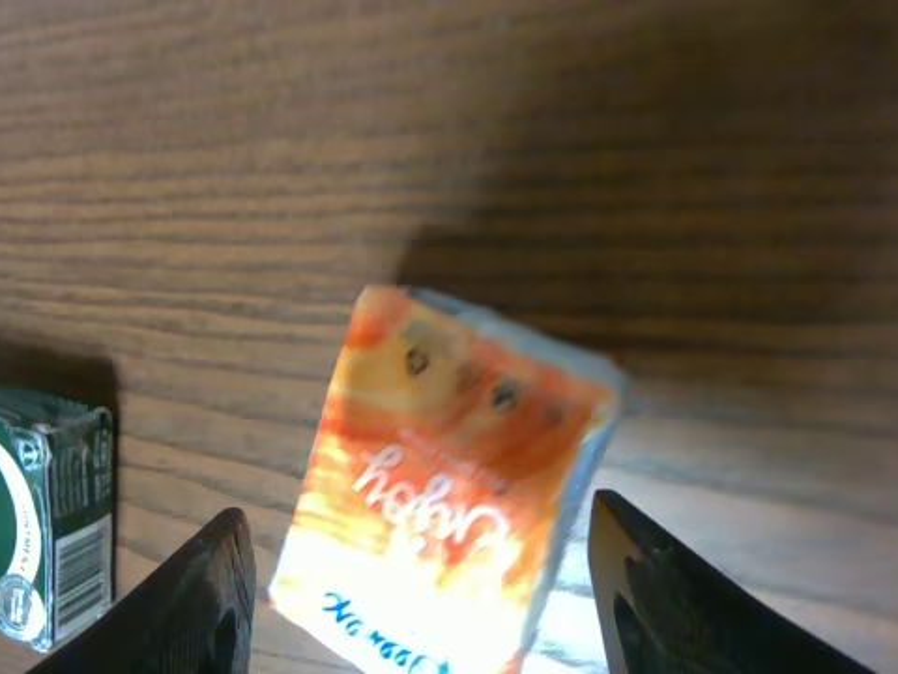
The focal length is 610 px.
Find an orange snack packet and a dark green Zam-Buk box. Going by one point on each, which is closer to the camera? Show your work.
Orange snack packet: pixel (472, 409), depth ≈ 10.5 cm
Dark green Zam-Buk box: pixel (2, 470), depth ≈ 16.0 cm
Depths: 10.5 < 16.0
Closer to the camera: orange snack packet
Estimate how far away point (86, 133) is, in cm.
16.7
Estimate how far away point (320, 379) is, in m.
0.15
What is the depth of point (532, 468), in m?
0.10
